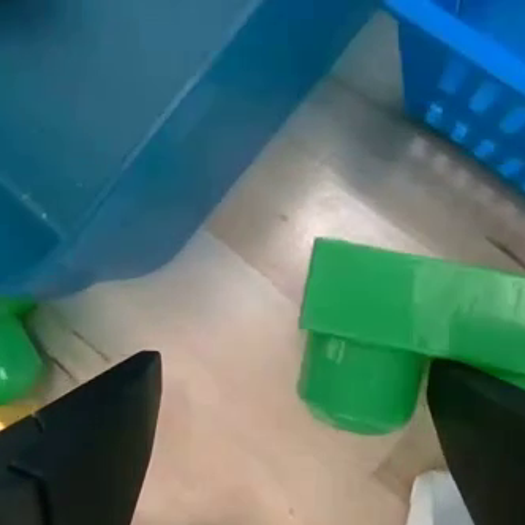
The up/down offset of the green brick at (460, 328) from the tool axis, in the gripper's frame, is 1.4 cm up.
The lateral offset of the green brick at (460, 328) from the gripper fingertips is 3.0 cm to the right.
